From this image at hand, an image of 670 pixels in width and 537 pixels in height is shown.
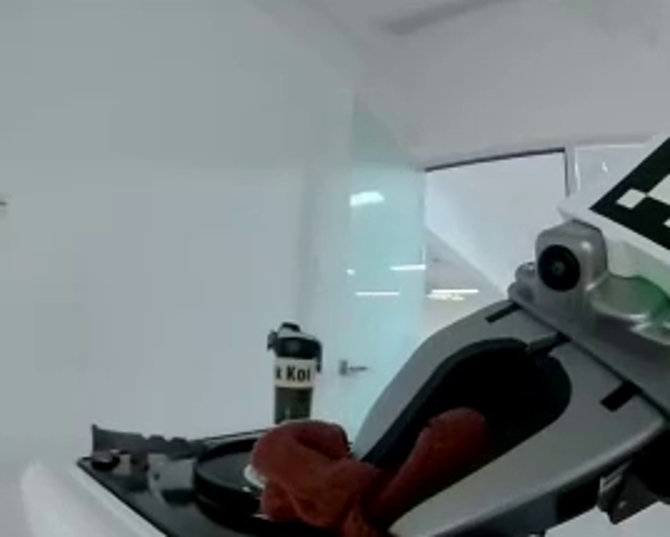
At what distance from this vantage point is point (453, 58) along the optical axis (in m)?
2.476

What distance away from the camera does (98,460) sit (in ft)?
0.625

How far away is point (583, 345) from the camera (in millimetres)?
122

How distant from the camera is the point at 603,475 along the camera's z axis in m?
0.088

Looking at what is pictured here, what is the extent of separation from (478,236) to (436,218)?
31.2 centimetres

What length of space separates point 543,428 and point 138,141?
1270mm

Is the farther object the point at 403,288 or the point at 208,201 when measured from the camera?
the point at 403,288

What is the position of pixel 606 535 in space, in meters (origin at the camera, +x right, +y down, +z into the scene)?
(1.662, 1.417, 1.587)

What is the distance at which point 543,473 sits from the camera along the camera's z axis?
0.296 feet

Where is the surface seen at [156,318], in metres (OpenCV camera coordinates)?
(-0.537, 0.129, 1.073)

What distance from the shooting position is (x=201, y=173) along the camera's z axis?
1.274m

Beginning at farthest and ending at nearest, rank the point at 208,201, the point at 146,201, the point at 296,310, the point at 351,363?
the point at 351,363 > the point at 296,310 > the point at 208,201 > the point at 146,201

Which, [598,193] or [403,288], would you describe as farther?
[403,288]

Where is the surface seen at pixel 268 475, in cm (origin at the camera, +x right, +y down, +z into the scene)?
(-2.3, 7.1, 11.6)

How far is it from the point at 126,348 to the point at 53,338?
210 millimetres

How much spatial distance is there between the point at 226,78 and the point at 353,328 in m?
1.207

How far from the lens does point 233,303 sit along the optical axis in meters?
1.319

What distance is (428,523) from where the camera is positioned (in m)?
0.093

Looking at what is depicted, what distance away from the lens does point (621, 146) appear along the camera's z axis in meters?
1.897

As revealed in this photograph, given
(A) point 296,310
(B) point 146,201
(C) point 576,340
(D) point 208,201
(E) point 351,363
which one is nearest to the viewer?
(C) point 576,340

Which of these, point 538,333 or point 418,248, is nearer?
point 538,333

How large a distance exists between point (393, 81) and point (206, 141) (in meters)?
1.628

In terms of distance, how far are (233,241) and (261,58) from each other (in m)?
0.795
